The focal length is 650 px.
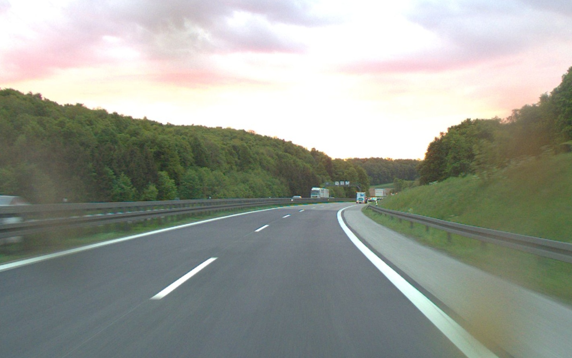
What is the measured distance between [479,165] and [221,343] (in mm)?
30422

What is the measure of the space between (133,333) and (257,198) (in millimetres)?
61630

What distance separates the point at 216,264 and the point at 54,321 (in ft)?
21.8

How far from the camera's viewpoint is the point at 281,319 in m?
8.04

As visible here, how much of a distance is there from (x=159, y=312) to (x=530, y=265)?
23.4ft

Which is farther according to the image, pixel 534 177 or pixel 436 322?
pixel 534 177

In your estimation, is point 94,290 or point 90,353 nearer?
point 90,353

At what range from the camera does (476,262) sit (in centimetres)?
1472

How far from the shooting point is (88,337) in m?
7.06

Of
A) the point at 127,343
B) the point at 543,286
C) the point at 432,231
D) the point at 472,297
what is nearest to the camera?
the point at 127,343

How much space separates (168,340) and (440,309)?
12.7 ft

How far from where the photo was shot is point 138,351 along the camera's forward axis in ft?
21.0

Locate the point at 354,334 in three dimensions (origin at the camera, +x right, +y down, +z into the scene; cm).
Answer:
(77, 166, 725)

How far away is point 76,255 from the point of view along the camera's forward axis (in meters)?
15.9

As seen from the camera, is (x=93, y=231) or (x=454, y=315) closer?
(x=454, y=315)

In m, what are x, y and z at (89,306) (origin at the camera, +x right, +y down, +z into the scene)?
(-2.68, 1.65, 8.97)

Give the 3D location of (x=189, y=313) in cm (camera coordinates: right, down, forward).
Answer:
(-124, 166, 845)

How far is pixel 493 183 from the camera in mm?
34290

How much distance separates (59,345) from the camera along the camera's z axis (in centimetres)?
662

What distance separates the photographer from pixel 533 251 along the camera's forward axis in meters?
12.1

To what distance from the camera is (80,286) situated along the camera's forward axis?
10.8 metres

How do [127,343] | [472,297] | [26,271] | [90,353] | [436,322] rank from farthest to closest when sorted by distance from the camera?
[26,271] → [472,297] → [436,322] → [127,343] → [90,353]

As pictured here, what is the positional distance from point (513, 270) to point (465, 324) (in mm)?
5177
